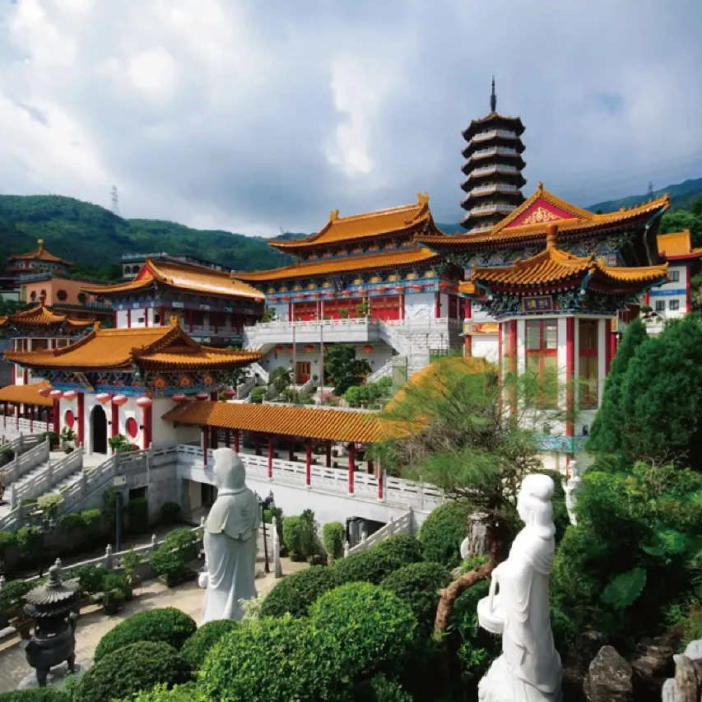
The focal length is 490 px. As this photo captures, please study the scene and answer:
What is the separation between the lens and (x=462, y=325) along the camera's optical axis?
28590 millimetres

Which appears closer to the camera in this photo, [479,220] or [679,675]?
[679,675]

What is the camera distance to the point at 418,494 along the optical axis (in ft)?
43.6

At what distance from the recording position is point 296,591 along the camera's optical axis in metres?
7.68

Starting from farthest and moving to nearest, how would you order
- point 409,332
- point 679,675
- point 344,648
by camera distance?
1. point 409,332
2. point 344,648
3. point 679,675

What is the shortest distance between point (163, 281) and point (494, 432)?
99.4 feet

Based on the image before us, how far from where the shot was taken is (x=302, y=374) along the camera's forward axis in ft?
105

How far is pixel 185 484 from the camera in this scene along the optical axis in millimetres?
19177

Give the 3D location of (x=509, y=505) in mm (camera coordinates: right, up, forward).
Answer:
(2379, -2314, 7366)

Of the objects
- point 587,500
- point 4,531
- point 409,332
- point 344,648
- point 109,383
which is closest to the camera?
point 344,648

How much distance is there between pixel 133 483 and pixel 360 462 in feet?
26.8

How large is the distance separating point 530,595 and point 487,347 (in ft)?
51.7

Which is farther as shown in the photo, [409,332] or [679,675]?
[409,332]

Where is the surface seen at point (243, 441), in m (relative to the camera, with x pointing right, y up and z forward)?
(-4.78, -4.02, 21.91)

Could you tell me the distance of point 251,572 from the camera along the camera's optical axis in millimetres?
8720

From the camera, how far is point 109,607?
12.2 metres

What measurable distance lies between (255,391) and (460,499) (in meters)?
18.4

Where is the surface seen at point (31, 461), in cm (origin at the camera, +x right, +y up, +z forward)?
(-1265, -437, 1959)

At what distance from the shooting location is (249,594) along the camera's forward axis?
342 inches

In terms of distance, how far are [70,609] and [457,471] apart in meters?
7.08

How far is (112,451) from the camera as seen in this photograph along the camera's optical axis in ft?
63.5

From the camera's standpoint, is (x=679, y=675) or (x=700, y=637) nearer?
(x=679, y=675)

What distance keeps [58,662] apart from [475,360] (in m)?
8.78
